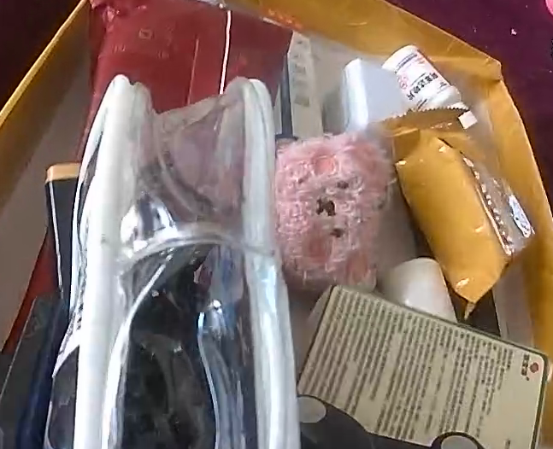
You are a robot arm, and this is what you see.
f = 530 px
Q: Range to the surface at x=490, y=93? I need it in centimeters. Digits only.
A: 28.3
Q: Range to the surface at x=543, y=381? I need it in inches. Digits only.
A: 4.9
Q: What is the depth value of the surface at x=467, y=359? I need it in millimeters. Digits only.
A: 125
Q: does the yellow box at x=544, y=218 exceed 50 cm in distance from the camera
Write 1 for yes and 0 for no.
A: 0
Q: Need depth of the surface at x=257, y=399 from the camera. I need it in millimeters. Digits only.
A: 76
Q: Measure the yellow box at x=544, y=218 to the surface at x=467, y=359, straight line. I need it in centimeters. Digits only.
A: 12.7
